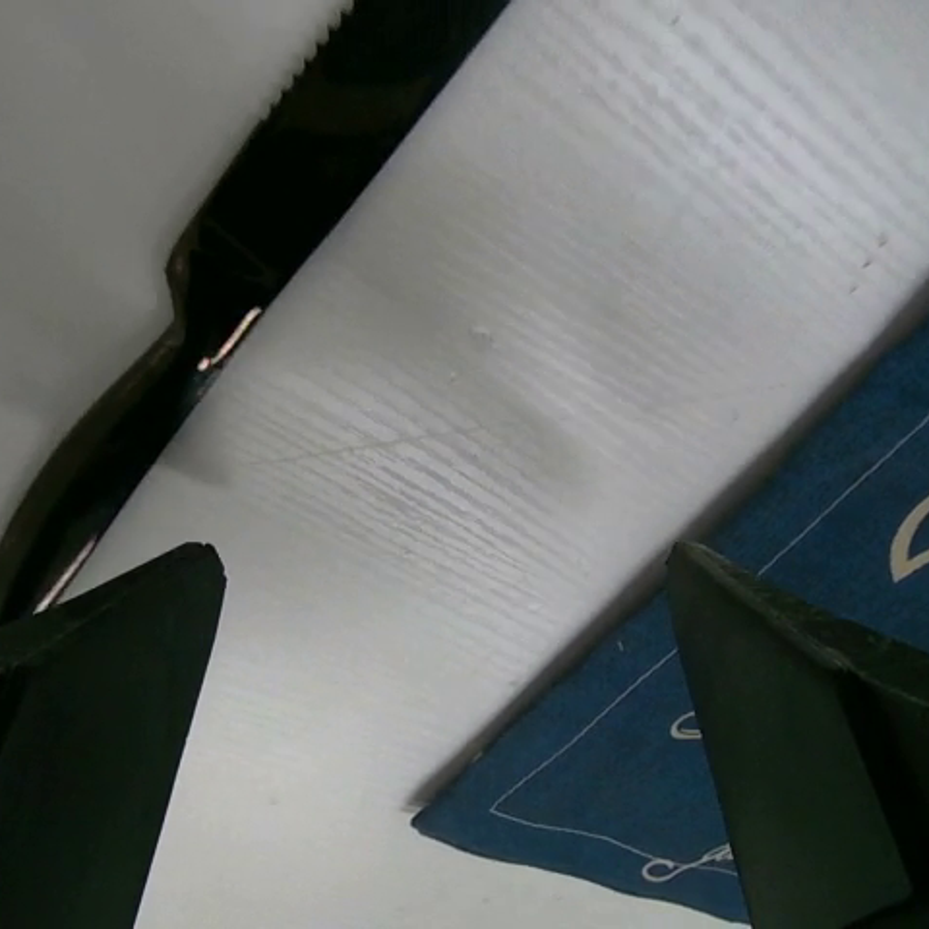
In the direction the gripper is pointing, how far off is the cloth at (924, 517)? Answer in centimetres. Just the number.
2.8

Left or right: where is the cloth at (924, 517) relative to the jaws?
right

